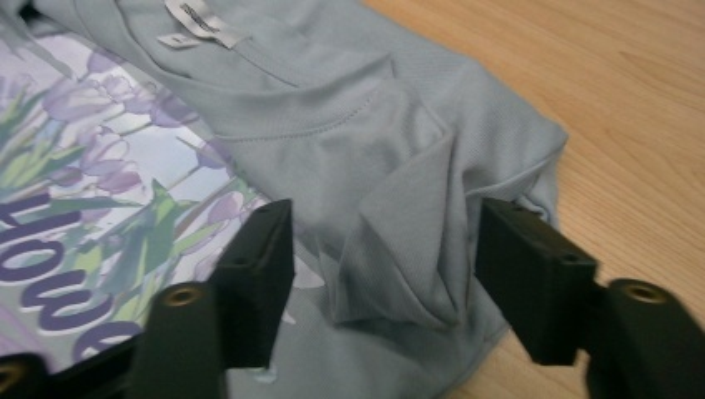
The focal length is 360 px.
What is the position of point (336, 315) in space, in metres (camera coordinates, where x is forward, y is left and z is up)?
(0.119, 0.005, -0.038)

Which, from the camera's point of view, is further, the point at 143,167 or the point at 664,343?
the point at 143,167

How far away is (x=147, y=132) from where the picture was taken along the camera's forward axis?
0.150 meters

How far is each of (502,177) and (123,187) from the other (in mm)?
141

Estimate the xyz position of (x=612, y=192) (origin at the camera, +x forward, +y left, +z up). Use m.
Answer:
(0.153, -0.111, 0.003)

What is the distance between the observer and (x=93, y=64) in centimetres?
16.4

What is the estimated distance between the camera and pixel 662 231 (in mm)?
147

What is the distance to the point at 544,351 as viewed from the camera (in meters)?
0.069

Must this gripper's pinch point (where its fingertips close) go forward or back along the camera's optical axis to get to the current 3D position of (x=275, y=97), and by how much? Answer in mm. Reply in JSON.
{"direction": "forward", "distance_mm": 34}

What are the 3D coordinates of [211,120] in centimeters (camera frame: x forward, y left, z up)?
(14.9, 5.8, 3.3)

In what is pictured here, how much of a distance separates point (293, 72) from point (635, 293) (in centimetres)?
13.9

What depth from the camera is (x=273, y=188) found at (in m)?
0.136

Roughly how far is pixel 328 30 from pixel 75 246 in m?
0.137

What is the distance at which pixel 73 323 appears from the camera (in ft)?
0.387

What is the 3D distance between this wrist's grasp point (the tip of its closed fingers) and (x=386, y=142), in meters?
0.026

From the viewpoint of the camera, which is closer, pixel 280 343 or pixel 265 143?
pixel 280 343

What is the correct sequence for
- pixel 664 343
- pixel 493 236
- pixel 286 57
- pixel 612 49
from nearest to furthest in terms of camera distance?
pixel 664 343
pixel 493 236
pixel 286 57
pixel 612 49

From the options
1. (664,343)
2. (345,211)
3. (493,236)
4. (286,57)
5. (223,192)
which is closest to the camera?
(664,343)

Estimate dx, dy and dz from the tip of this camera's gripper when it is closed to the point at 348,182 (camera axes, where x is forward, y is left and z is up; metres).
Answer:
(0.004, 0.010, 0.012)

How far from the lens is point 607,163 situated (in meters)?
0.159

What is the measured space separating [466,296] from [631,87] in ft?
0.526

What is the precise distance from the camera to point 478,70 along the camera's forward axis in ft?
0.482

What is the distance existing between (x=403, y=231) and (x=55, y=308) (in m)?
0.119

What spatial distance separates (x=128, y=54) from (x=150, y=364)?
165mm

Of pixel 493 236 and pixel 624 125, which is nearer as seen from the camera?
pixel 493 236

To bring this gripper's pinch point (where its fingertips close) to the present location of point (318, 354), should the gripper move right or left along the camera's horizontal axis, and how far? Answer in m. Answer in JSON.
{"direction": "left", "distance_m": 0.020}

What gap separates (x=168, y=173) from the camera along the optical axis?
14.2 cm
